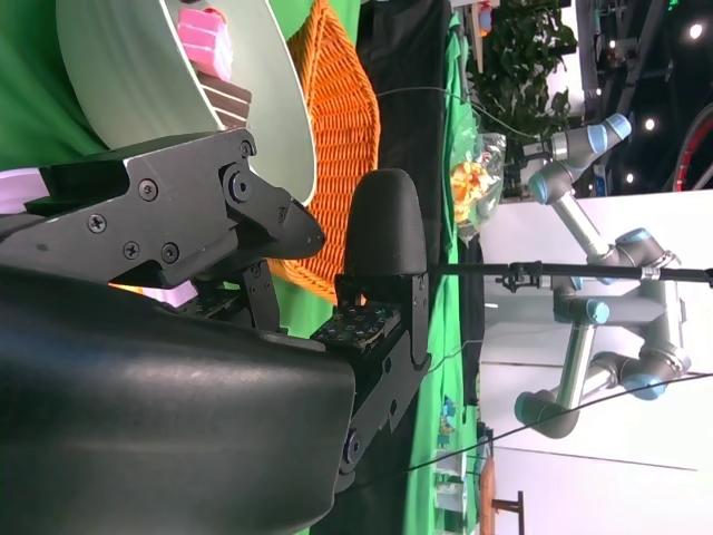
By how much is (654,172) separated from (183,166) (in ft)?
20.957

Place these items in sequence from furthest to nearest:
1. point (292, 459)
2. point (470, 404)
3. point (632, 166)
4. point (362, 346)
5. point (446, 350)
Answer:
point (632, 166), point (470, 404), point (446, 350), point (362, 346), point (292, 459)

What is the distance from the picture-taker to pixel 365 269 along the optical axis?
0.149 metres

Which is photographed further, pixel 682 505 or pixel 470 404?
pixel 682 505

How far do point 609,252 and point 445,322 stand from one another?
965 mm

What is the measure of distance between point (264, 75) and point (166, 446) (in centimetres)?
32.6

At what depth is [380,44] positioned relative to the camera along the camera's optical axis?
1147 mm

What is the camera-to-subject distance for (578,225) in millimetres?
1570

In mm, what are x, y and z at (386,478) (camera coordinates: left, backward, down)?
(-47, -837, 411)

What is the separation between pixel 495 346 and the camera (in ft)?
6.066

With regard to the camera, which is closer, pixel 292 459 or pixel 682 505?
pixel 292 459

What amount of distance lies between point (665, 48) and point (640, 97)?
554 mm

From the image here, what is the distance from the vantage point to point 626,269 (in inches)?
32.76

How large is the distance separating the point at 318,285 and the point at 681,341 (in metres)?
1.564

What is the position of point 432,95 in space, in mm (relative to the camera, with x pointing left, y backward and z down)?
(-173, -1054, -419)

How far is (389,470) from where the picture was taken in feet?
2.758

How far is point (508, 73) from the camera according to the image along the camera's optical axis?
4.325 m

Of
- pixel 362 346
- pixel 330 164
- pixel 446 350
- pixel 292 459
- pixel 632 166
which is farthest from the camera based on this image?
pixel 632 166

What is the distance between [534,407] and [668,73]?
5.486 metres

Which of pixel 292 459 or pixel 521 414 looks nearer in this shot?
pixel 292 459

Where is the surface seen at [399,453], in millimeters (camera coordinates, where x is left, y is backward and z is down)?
(-73, -848, 366)

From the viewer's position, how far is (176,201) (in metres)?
0.100

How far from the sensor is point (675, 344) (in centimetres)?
145.8
